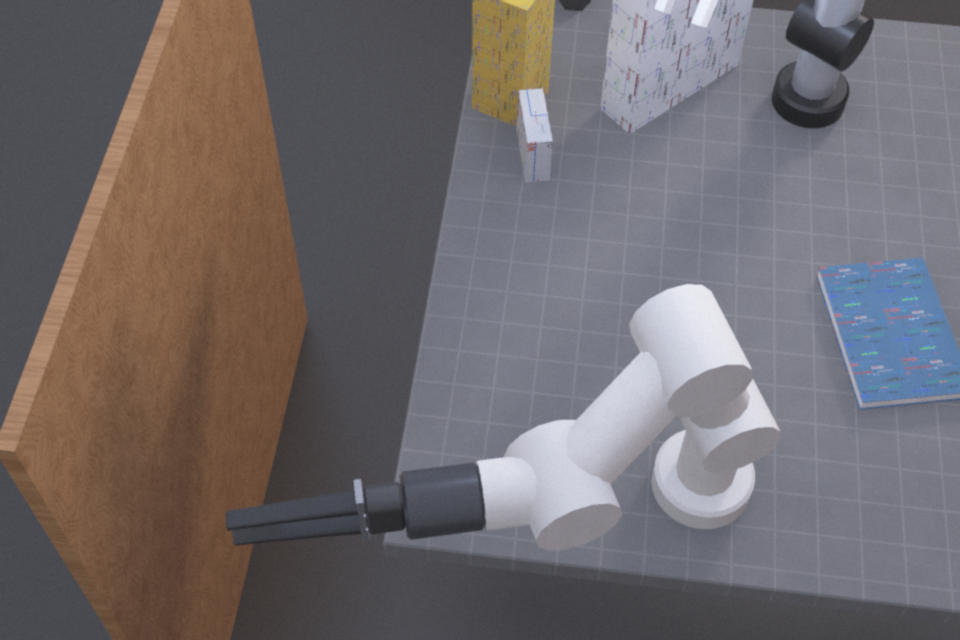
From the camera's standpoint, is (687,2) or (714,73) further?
(714,73)

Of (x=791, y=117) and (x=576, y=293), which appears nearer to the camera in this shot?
(x=576, y=293)

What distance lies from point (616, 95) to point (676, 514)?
0.548 metres

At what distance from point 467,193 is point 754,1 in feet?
5.634

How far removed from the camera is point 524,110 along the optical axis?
5.055ft

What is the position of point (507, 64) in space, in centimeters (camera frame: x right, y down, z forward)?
(3.2, -30.2, 154.4)

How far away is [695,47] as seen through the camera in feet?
5.177

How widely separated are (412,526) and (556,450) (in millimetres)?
136

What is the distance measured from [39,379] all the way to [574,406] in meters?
0.544

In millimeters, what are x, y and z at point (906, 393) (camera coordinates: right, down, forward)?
(453, 78, 1391)

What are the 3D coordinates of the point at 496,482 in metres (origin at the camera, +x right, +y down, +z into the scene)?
(0.014, 0.135, 1.089)

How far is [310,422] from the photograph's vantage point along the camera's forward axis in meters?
2.399

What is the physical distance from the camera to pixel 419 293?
2564 millimetres

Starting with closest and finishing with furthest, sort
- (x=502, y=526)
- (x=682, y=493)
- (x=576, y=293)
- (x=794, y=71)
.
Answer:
(x=502, y=526), (x=682, y=493), (x=576, y=293), (x=794, y=71)

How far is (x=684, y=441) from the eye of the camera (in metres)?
1.266

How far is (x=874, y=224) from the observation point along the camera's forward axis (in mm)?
1539

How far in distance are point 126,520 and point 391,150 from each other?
1370 mm

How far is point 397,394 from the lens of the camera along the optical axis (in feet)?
7.984

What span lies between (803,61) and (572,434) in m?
0.695

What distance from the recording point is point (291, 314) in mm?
2375

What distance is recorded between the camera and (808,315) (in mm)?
1465

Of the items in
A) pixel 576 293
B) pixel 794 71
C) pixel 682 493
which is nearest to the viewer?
pixel 682 493

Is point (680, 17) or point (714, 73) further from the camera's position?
point (714, 73)
